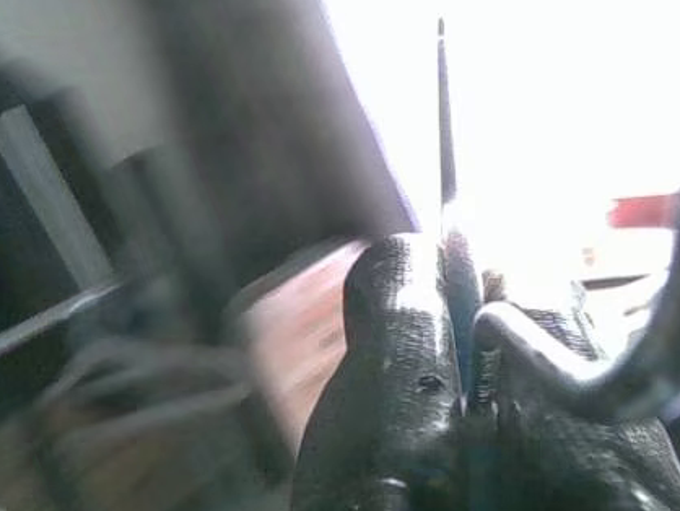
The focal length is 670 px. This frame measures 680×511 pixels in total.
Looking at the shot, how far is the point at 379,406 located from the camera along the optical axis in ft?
0.22

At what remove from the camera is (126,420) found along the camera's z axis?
94.6 cm

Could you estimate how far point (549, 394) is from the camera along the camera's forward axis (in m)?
0.07

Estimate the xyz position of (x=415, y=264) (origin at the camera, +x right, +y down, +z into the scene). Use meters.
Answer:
(0.010, 0.001, 0.084)

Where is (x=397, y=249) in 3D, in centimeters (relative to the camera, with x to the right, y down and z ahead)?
(0.8, -0.1, 8.9)

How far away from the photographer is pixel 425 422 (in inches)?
2.53

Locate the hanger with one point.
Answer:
[441, 144]

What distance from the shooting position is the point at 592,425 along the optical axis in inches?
2.62

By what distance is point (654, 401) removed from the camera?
65 millimetres

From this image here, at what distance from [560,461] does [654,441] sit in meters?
0.01

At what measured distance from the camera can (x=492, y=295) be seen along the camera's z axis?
0.281 feet

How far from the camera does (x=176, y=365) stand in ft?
2.95
